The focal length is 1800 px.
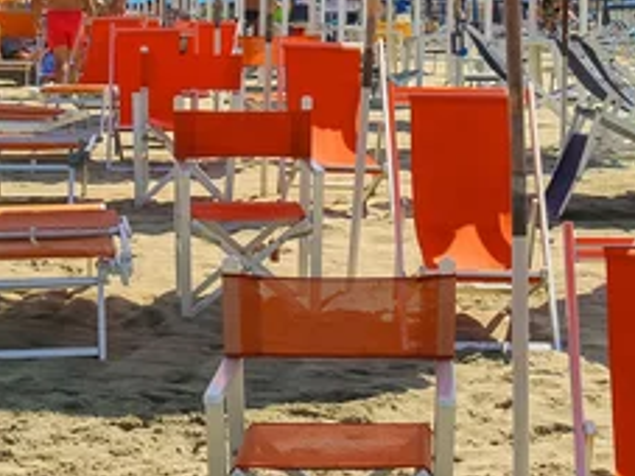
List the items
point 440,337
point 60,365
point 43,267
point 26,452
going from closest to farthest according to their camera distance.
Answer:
point 440,337, point 26,452, point 60,365, point 43,267

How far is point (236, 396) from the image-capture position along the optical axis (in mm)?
3961

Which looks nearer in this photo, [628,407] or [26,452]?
[628,407]

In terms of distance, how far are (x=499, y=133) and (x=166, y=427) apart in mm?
2324

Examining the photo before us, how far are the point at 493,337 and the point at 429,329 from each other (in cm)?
302

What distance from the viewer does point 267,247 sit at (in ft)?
22.7

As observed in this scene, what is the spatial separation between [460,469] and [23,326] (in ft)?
7.64

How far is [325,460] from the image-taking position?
3.70m

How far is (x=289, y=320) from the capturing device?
3.83 m

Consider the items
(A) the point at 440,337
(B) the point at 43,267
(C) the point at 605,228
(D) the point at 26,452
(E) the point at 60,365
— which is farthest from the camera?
(C) the point at 605,228

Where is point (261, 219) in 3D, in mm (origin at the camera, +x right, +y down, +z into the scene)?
(-215, -70, 6918)

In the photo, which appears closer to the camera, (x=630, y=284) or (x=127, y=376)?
(x=630, y=284)

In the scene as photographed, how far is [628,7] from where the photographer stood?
49733 millimetres

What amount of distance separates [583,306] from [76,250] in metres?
2.21

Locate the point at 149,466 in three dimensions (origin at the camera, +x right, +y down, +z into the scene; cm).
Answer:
(-47, 64, 506)

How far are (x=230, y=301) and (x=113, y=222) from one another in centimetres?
307

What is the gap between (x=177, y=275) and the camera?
282 inches

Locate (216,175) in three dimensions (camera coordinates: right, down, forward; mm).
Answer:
(-647, -405, 11573)

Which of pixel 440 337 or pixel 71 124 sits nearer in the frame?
pixel 440 337

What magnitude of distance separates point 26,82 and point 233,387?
18330mm

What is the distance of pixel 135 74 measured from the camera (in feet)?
35.8

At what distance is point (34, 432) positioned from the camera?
5.39 metres

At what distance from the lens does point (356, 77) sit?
9.35m
